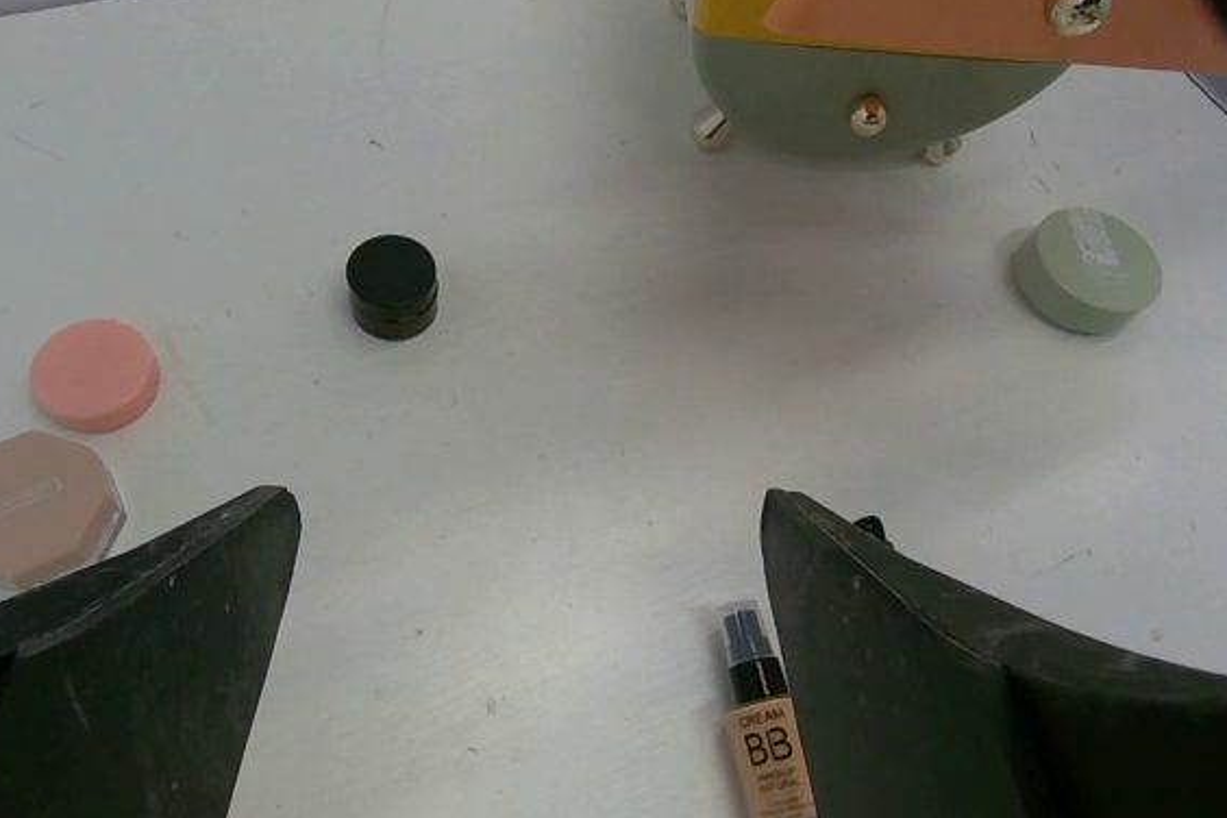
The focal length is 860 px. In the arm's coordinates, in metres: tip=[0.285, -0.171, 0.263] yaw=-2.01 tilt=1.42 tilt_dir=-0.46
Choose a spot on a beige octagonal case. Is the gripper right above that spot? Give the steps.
Beige octagonal case: at (25, 507)
Spot straight below the gripper: (467, 748)
Offset right in the picture ≈ -0.193 m
Offset up in the picture ≈ 0.084 m
Picture right, in the arm's axes = (cos(yaw), sin(yaw)) = (cos(-2.01), sin(-2.01)) = (-0.425, -0.905)
Picture up, in the arm's axes = (-sin(yaw), cos(yaw)) = (0.905, -0.425)
Move = offset right × picture right + offset up × picture up = -0.193 × (-0.425, -0.905) + 0.084 × (0.905, -0.425) = (0.158, 0.139) m
New position = tip + move = (0.285, -0.171) + (0.158, 0.139) = (0.443, -0.032) m
Distance to move = √(0.158² + 0.139²) = 0.210 m
Lined up (within 0.02 m)? 0.210 ≥ 0.02, so no
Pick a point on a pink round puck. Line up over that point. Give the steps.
Pink round puck: at (94, 373)
Spot straight below the gripper: (467, 748)
Offset right in the picture ≈ -0.188 m
Offset up in the picture ≈ 0.158 m
Picture right, in the arm's axes = (cos(yaw), sin(yaw)) = (cos(-2.01), sin(-2.01)) = (-0.425, -0.905)
Picture up, in the arm's axes = (-sin(yaw), cos(yaw)) = (0.905, -0.425)
Move = offset right × picture right + offset up × picture up = -0.188 × (-0.425, -0.905) + 0.158 × (0.905, -0.425) = (0.223, 0.103) m
New position = tip + move = (0.285, -0.171) + (0.223, 0.103) = (0.508, -0.068) m
Distance to move = √(0.223² + 0.103²) = 0.246 m
Lined up already (within 0.02 m)? 0.246 ≥ 0.02, so no
